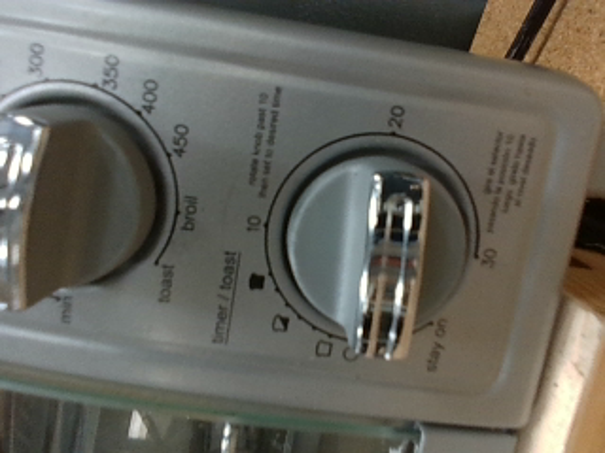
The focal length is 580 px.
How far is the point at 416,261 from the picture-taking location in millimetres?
97

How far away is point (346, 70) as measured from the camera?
0.110 meters

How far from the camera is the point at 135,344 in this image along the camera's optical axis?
0.120 m

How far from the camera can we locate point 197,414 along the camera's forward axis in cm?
12.6

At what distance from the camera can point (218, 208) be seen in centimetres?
11.4

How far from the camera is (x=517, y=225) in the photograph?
11.9 centimetres

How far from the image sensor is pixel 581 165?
0.118m

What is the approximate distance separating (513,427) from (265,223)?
0.072 m

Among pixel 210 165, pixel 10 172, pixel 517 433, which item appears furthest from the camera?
pixel 517 433

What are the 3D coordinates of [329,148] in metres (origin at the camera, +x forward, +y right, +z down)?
(0.113, 0.003, -0.015)

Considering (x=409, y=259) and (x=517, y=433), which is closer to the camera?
(x=409, y=259)

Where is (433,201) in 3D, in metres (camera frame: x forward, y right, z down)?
(0.111, 0.023, -0.005)

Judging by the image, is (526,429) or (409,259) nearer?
(409,259)

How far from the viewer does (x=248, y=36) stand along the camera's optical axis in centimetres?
10.8

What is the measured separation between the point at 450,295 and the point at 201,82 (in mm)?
65

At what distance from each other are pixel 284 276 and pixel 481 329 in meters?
0.043

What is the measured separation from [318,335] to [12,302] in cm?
5.7

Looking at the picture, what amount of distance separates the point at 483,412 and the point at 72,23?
11.5 cm

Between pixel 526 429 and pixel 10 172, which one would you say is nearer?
pixel 10 172

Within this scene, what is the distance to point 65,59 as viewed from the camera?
0.108 m

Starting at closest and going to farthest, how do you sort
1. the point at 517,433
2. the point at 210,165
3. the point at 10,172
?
the point at 10,172, the point at 210,165, the point at 517,433

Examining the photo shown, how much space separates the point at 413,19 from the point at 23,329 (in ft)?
1.014

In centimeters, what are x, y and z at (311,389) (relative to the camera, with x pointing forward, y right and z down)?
(12.3, 0.0, 3.5)
